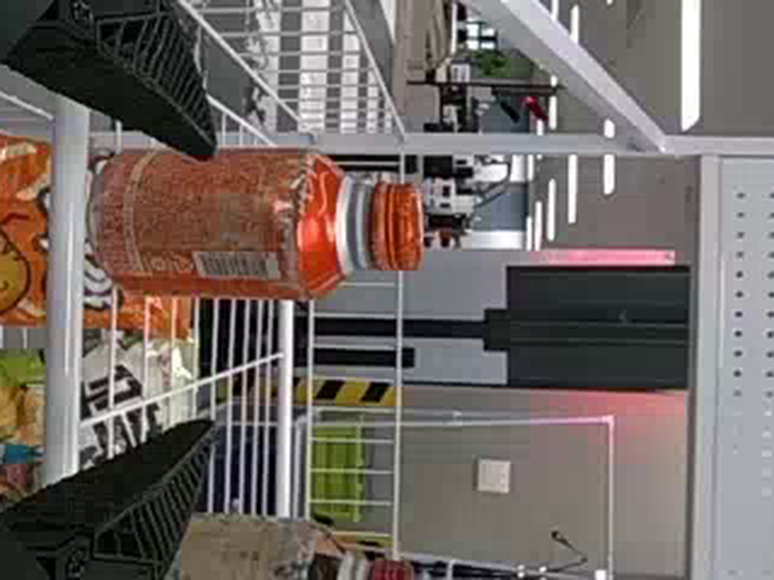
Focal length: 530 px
How long is the orange bottle, as best you can tell?
0.133 m
How wide is the orange bottle where the fingers would close on it?
0.062 m
I'd like the distance from the camera to the orange bottle.
0.201 m
